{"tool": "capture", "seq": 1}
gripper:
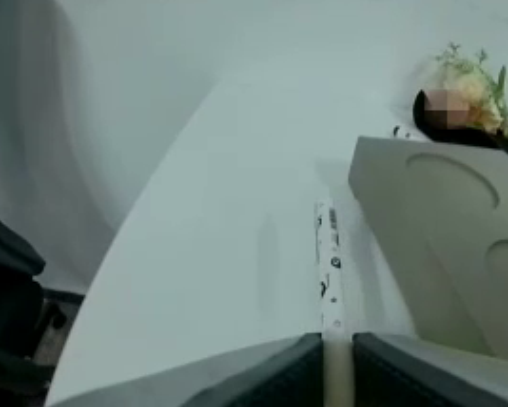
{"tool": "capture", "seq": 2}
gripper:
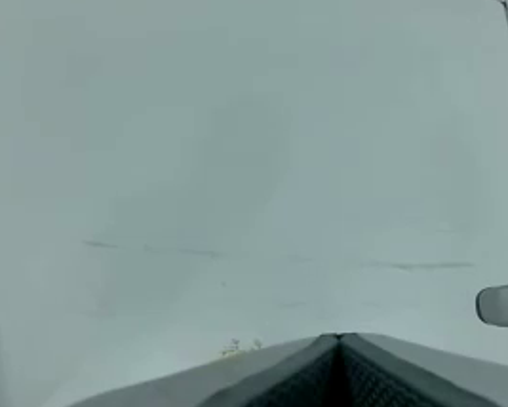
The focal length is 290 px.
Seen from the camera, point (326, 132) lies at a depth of 699 mm.
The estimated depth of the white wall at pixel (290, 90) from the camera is 707 mm.
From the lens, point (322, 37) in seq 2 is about 725 mm away.
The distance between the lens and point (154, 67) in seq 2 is 705 mm.
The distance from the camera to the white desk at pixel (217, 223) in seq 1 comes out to 229 mm.
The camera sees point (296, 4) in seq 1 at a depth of 387 mm.
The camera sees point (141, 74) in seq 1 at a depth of 484 mm.
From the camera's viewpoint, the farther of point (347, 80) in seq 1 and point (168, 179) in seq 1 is point (347, 80) in seq 1.
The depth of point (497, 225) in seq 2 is 686 mm.
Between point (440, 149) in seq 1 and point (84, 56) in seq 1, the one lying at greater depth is point (84, 56) in seq 1.
